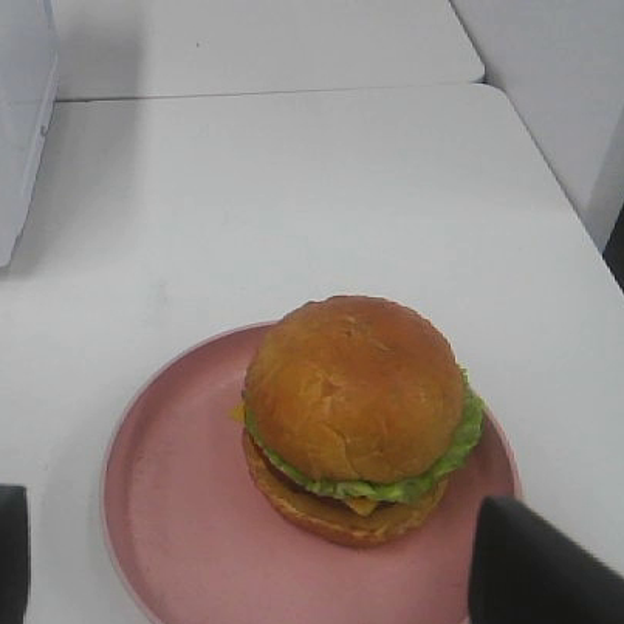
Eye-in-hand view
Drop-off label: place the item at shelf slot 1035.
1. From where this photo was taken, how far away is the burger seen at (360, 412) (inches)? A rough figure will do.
Approx. 12in.
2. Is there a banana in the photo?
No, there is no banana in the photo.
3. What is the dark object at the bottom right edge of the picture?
A gripper finger
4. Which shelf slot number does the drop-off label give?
The label gives shelf slot 1035.
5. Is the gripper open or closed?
The gripper is open.
